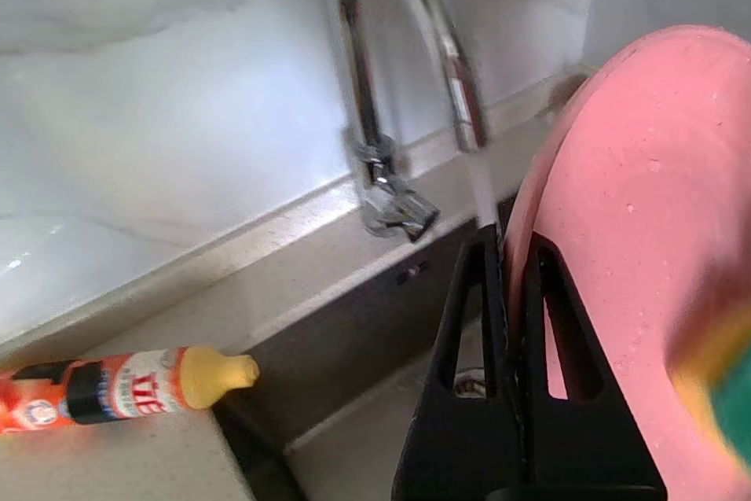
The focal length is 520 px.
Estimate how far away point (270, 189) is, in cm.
48.7
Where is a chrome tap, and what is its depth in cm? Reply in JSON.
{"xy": [452, 72], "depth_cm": 28.2}
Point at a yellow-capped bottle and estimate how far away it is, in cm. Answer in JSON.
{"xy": [99, 389], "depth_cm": 39.3}
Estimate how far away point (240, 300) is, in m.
0.483
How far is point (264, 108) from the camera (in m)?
0.436
